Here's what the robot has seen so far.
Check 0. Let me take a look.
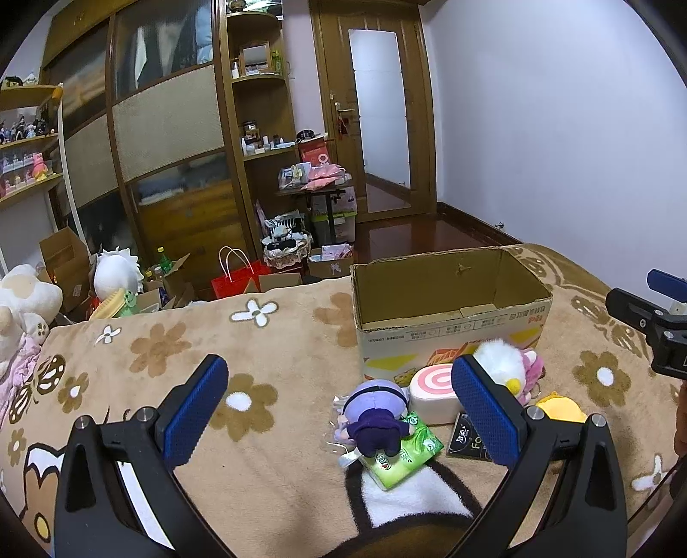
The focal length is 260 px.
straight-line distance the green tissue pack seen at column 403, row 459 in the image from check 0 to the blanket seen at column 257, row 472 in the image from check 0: 15.4cm
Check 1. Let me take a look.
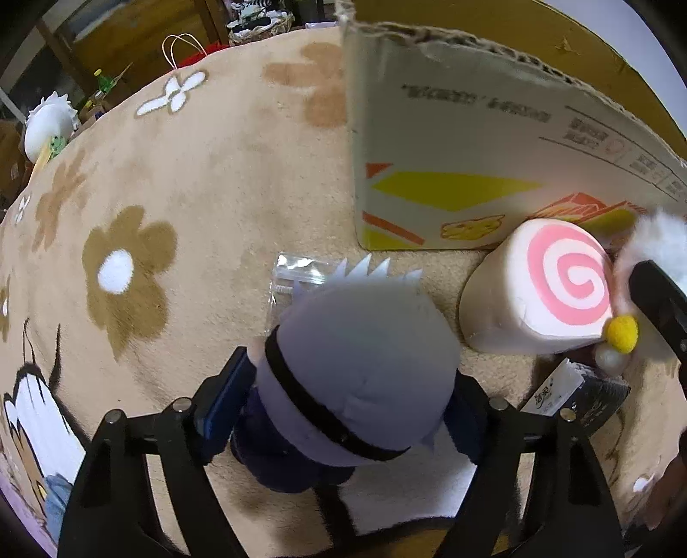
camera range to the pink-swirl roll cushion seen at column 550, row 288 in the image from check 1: 7.1cm
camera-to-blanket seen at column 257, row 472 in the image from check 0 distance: 22.0cm
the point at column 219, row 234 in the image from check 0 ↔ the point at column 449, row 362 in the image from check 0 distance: 140.3cm
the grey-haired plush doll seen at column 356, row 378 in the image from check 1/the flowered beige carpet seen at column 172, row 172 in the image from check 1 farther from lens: the flowered beige carpet
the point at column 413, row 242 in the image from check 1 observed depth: 11.8cm
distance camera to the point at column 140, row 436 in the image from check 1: 5.6cm
